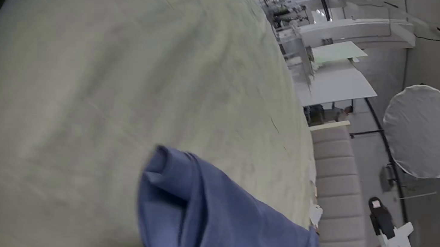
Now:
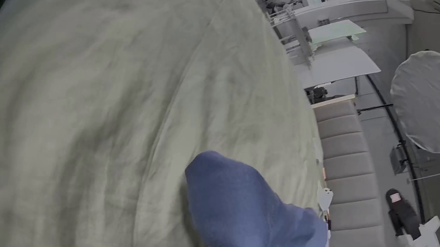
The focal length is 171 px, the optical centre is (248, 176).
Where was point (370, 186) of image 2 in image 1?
[356, 206]
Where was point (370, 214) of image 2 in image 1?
[354, 230]
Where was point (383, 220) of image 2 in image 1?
[366, 234]
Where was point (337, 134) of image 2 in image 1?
[330, 157]
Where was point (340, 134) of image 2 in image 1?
[333, 157]
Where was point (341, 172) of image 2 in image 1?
[331, 191]
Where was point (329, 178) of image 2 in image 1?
[320, 196]
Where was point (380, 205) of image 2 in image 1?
[364, 222]
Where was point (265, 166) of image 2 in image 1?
[280, 196]
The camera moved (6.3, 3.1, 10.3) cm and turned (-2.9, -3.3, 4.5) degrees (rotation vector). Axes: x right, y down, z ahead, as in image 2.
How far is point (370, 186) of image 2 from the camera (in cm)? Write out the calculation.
Same point in image 1: (356, 206)
Lens distortion: too large to triangulate
Depth by eye ≈ 88.7 cm
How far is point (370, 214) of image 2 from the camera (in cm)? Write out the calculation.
Same point in image 1: (354, 230)
Lens distortion: too large to triangulate
Depth by eye ≈ 83.8 cm
